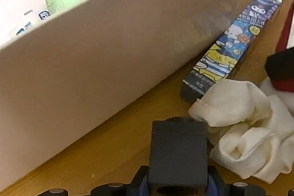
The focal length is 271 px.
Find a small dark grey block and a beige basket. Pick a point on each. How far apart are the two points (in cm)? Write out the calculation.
Small dark grey block: at (179, 156), depth ≈ 13.3 cm
Beige basket: at (92, 73), depth ≈ 12.8 cm
Difference across the image ≈ 6.0 cm
Depth difference = 13.3 − 12.8 = 0.5 cm
Straight-line distance = √(difference across the image² + depth difference²) = √(6.0² + 0.5²) = 6.0 cm
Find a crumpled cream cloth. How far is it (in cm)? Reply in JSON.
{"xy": [251, 132], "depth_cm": 15.9}
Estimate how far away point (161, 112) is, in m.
0.206
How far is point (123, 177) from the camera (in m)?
0.183
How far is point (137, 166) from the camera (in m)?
0.187
